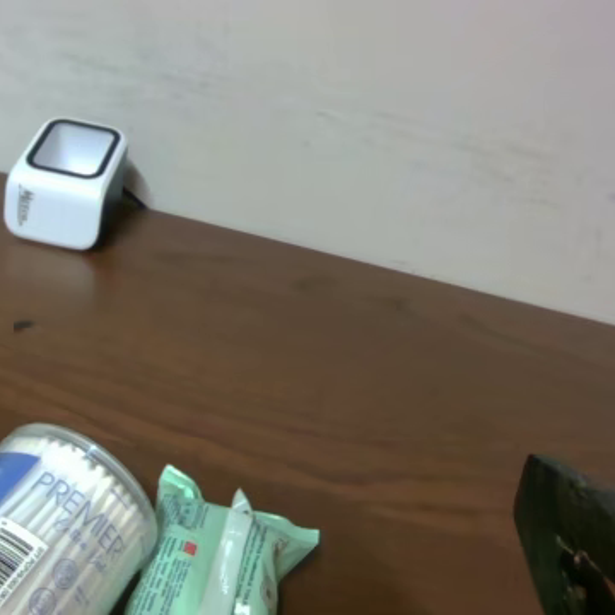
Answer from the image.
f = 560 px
[request] If the mint wipes pack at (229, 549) were moved to the other side of the white cube scanner, which way would it travel in the picture, right or left?
[reply] left
[request] If a cursor moved straight across the picture from left to right, would it pass the mint wipes pack before the white cube scanner?
[reply] no
[request] If the photo were a map with north at the top, would the mint wipes pack be north of the white cube scanner?
[reply] no
[request] Measuring in pixels up from the bottom edge of the photo, is the white cube scanner at a greater height than the mint wipes pack?
[reply] yes
[request] Would an on-camera flash light the white cube scanner less strongly than the mint wipes pack?
[reply] yes
[request] Suppose a depth-based mist overlay is applied to the picture. Which of the mint wipes pack or the white cube scanner would be hidden more by the mist?
[reply] the white cube scanner
